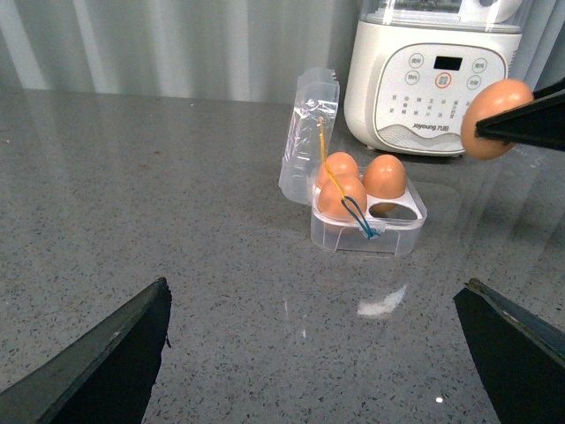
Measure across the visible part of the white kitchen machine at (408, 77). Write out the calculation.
Actual span ≈ 19.6 cm
Endpoints: (349, 77), (504, 77)
Apparent span = 504 − 349 = 155 px
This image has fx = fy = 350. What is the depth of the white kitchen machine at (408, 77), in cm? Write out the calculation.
Distance from the camera = focal length × actual span ÷ apparent span = 350 × 19.6 ÷ 155 = 44.3 cm
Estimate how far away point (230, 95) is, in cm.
73.6
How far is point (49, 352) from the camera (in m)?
0.219
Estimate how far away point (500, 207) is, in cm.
40.7
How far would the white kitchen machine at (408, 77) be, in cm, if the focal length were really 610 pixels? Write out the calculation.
Distance from the camera = focal length × actual span ÷ apparent span = 610 × 19.6 ÷ 155 = 77.1 cm
